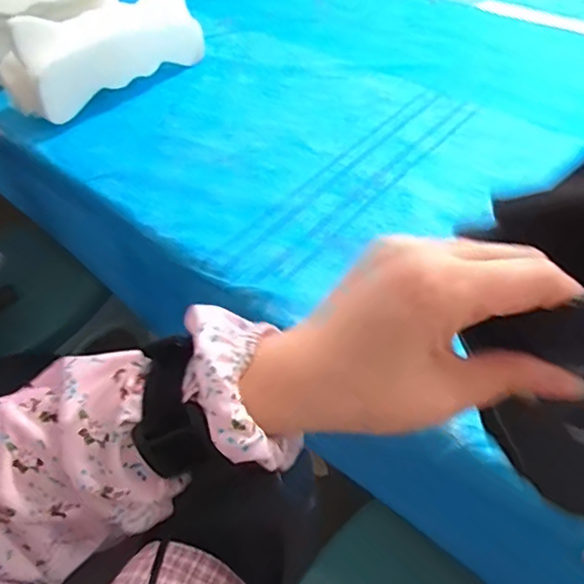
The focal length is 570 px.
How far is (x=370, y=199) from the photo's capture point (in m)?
0.62

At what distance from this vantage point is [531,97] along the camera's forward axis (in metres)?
0.73

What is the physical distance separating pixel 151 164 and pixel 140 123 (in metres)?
0.10

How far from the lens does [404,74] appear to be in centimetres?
77.8

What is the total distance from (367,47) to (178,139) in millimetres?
327

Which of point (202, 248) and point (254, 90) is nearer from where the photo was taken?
point (202, 248)

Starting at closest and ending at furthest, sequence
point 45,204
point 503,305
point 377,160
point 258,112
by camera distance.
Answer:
point 503,305, point 377,160, point 258,112, point 45,204

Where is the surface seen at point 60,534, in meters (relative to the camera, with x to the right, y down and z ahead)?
(-0.115, 0.120, 0.285)

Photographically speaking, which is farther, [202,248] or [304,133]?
[304,133]

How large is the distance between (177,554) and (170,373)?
1.353ft

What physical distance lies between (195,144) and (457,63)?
1.295 ft

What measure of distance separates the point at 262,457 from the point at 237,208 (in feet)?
1.35

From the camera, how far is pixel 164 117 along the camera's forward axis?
74.4cm

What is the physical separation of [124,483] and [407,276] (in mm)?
156

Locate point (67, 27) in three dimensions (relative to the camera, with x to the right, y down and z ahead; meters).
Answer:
(-0.304, -0.358, 0.748)

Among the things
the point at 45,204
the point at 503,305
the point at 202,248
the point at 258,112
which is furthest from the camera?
the point at 45,204

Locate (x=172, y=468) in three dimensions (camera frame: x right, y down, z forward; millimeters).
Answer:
(-55, 80, 262)

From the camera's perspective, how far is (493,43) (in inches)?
32.72

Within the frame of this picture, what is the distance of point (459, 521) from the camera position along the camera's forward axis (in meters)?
0.54

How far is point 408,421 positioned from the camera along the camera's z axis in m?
0.23

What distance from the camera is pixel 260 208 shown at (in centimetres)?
60.9

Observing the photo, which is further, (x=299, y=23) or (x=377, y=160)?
(x=299, y=23)

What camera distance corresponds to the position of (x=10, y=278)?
0.93 meters
